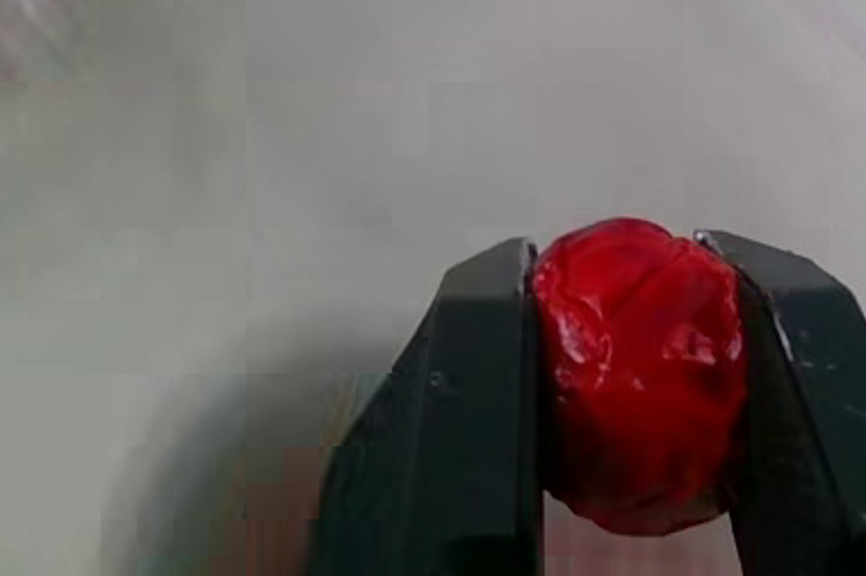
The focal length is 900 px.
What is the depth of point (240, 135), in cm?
24.9
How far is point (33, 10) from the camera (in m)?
0.257
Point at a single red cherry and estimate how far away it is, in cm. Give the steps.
Location: (641, 369)
Edges: (629, 220), (658, 532)
Apparent size = √((658 - 629)² + (532 - 220)²) = 313 px
True size ≈ 2.7 cm
Depth = focal length · true size / apparent size = 900 · 2.7 / 313 = 7.8 cm
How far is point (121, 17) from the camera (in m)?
0.257
